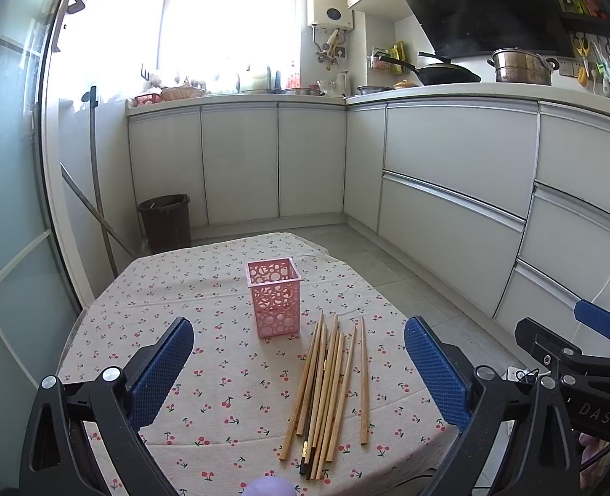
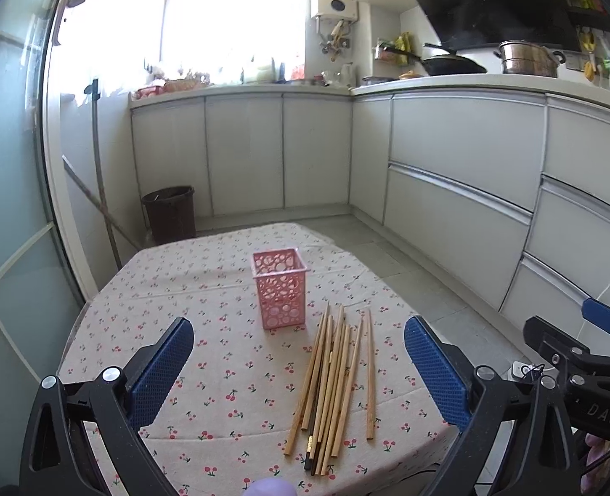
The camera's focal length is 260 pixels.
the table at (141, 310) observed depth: 16.0 inches.
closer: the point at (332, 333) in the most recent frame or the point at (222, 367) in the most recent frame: The point at (222, 367) in the most recent frame.
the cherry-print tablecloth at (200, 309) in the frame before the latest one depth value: 17.5 inches.
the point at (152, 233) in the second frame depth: 41.9 inches.
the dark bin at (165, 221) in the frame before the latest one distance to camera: 39.5 inches.
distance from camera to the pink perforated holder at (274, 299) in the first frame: 14.4 inches.
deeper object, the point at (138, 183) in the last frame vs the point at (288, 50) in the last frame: The point at (288, 50) in the last frame.
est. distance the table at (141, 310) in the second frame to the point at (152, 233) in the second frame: 31.4 inches.
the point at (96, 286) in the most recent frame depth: 19.1 inches.
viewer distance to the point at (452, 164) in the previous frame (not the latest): 29.2 inches.
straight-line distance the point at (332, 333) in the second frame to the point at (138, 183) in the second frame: 50.6 inches.
